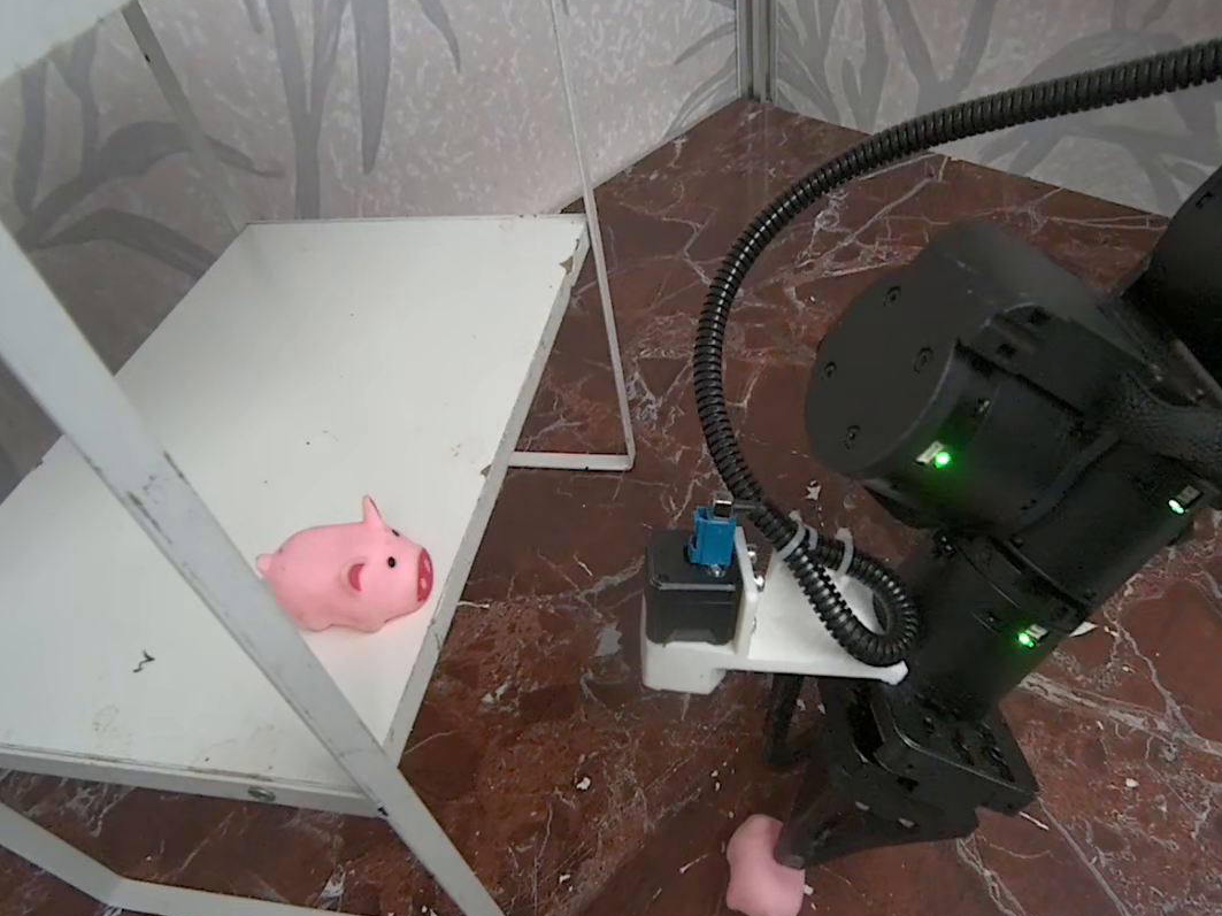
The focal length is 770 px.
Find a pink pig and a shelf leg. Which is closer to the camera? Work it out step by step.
Pink pig: at (352, 576), depth ≈ 23.1 cm
Shelf leg: at (14, 834), depth ≈ 32.2 cm
Compare the depths: 23.1 < 32.2
Closer: pink pig
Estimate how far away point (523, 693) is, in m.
0.418
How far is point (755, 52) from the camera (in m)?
0.867
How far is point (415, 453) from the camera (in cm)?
29.7
